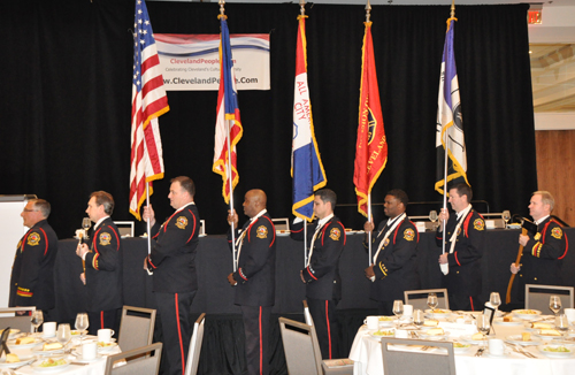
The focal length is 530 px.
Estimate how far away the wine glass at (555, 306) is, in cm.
416.4
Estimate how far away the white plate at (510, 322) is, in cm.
431.6
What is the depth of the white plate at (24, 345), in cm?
375.6
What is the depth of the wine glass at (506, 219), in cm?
739.1
